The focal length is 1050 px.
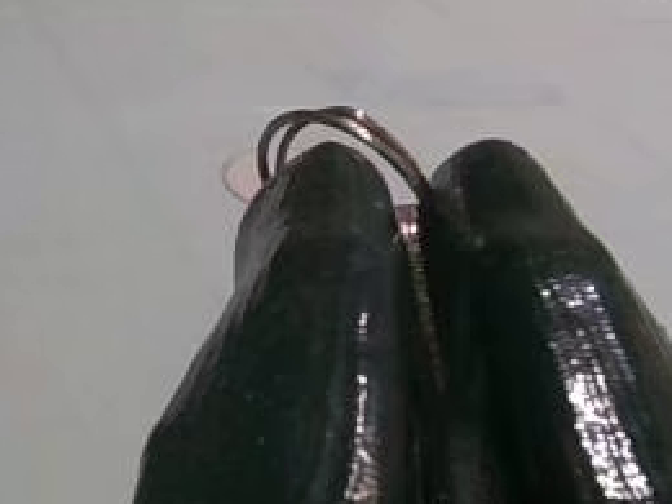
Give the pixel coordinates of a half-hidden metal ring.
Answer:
(337, 135)

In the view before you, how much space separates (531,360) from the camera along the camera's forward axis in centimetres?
6.7

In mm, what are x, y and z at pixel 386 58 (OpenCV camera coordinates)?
(24, -94, 494)

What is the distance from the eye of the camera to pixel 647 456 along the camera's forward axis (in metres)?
0.06

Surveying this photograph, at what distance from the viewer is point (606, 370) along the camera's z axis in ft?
0.21

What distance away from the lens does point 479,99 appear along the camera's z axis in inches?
18.38

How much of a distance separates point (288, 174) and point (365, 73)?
389 millimetres

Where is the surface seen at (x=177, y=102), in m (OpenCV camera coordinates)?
(-0.066, -0.062, 0.424)

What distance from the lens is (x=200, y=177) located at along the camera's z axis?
37.6cm

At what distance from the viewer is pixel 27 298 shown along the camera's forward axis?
0.30m

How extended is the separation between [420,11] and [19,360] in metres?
0.36

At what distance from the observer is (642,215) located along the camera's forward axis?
39.7 cm

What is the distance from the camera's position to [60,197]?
35.4 cm
